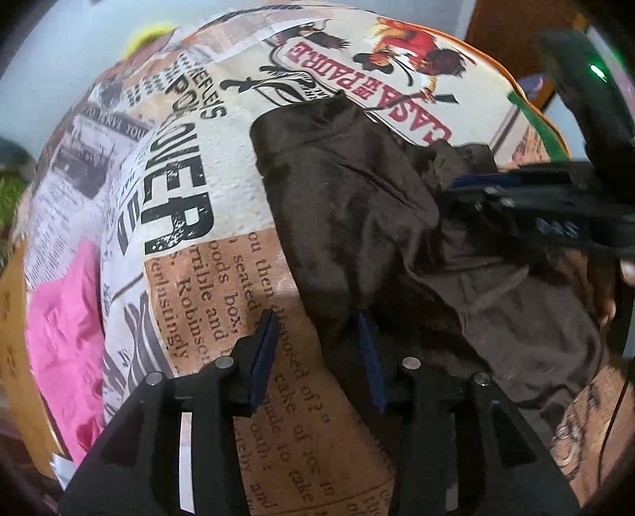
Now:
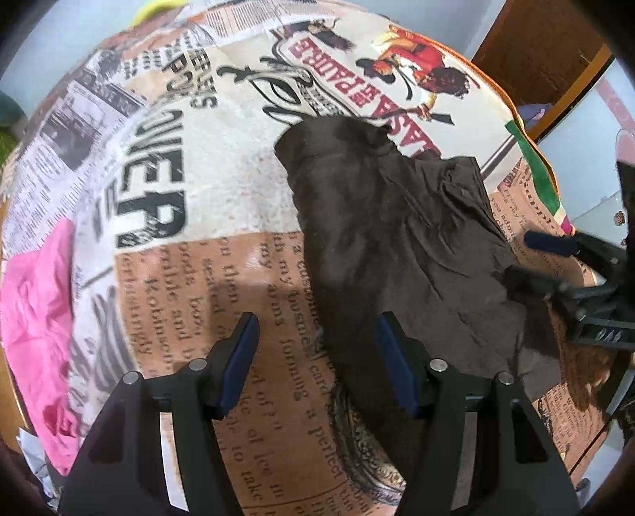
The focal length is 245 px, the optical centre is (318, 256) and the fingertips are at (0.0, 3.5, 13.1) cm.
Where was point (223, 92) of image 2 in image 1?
[230, 102]
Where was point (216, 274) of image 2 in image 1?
[248, 269]
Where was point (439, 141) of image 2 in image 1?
[447, 121]
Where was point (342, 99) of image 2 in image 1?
[346, 95]
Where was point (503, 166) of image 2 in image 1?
[513, 136]
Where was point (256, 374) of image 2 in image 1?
[299, 368]
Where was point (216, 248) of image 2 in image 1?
[245, 244]
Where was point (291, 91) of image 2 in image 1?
[296, 93]
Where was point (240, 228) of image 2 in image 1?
[267, 223]
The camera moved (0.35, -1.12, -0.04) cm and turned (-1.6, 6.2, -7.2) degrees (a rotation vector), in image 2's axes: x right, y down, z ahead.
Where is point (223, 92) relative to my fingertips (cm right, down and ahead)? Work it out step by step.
In image 1: (230, 102)
Lens distortion: too large to triangulate
Depth by eye ~ 16.5 cm
Right of the camera ~ -8.3 cm
Down from the camera ~ -14.2 cm
From the fingertips = (right, down, depth) - fingertips = (-8.3, -14.2, 16.5) - (0.0, 3.5, 13.1) = (-8.3, -17.7, 3.4) cm
If I closed now, would that point be between the fingertips? no
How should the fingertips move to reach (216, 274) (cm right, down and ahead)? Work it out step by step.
In image 1: (248, 269)
Lens distortion: small
Without the rotation = (248, 269) rotated by (1.6, -6.2, 7.2) degrees = (218, 252)
Shift in y = 252 - 274 = -22 px
Pixels from centre = 252 - 256 = -4 px
Depth = (focal length * move down - pixels from centre * move ahead) / shift = (245 * (-1.12) - (-4) * (-0.04)) / (-22) = (-274.4 - 0.16) / (-22) = -274.56 / (-22) = 12.5 cm
Right of the camera ~ -5.6 cm
Down from the camera ~ 1.0 cm
From the fingertips = (right, down, depth) - fingertips = (-5.6, 1.0, 12.5) - (0.0, 3.5, 13.1) = (-5.6, -2.5, -0.6) cm
If I closed now, would that point be between the fingertips? no
